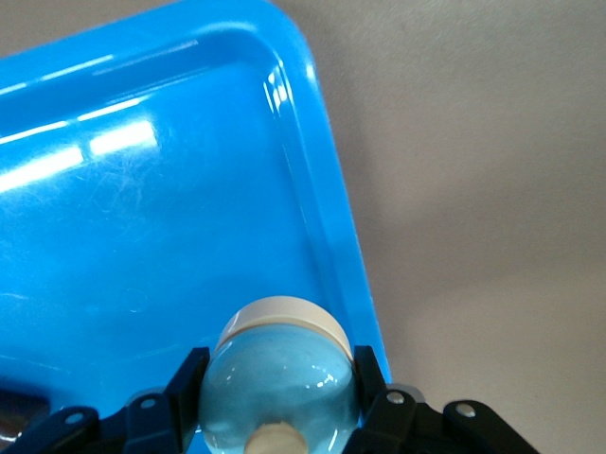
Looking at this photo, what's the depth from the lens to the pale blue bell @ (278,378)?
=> 4.6 in
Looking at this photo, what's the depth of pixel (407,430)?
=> 3.8 in
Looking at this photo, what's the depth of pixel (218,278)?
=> 8.4 in
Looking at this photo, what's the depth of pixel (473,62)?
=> 7.0 in
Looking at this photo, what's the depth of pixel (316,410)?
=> 4.7 in
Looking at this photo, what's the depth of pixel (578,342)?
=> 8.9 in
